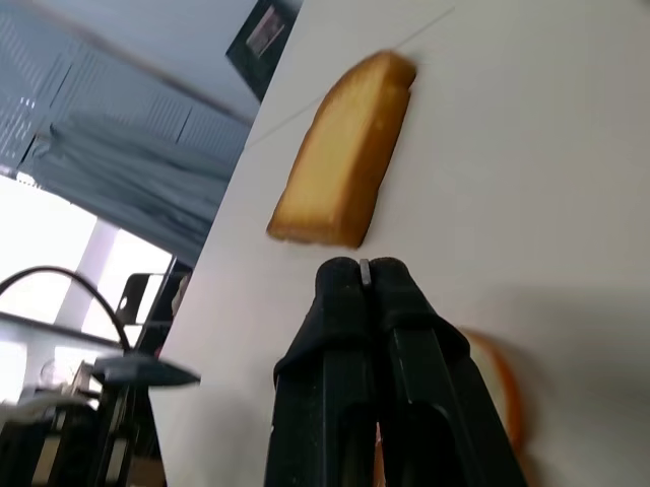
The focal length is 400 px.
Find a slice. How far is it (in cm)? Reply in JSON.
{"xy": [326, 205], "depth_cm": 25.1}
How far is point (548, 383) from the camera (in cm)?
11.7
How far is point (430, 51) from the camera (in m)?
0.26
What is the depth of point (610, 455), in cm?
9.8
